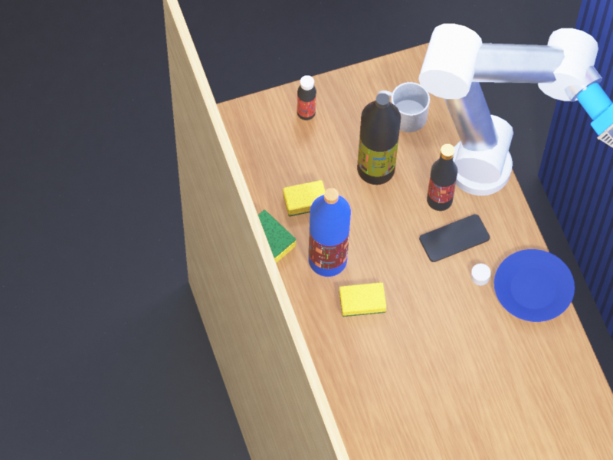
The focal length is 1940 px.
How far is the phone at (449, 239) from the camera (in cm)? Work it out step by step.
Physical size ~ 15.0 cm
Endpoints: (424, 249), (484, 226)
Apparent size = sqrt((484 - 424)**2 + (249 - 226)**2) = 64 px
Depth = focal length * physical size / apparent size = 1940 * 15.0 / 64 = 454.7 cm
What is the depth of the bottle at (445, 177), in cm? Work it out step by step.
Physical size ~ 5.9 cm
Endpoints: (430, 175), (456, 179)
Apparent size = sqrt((456 - 430)**2 + (179 - 175)**2) = 26 px
Depth = focal length * physical size / apparent size = 1940 * 5.9 / 26 = 440.2 cm
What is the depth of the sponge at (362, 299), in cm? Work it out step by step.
Physical size ~ 10.0 cm
Endpoints: (340, 301), (385, 297)
Apparent size = sqrt((385 - 340)**2 + (301 - 297)**2) = 45 px
Depth = focal length * physical size / apparent size = 1940 * 10.0 / 45 = 431.1 cm
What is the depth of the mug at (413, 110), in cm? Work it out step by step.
Physical size ~ 10.8 cm
Endpoints: (398, 86), (423, 126)
Apparent size = sqrt((423 - 398)**2 + (126 - 86)**2) = 47 px
Depth = focal length * physical size / apparent size = 1940 * 10.8 / 47 = 445.8 cm
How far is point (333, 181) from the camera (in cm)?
446.4
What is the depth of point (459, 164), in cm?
437.3
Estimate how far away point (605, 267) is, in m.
5.167
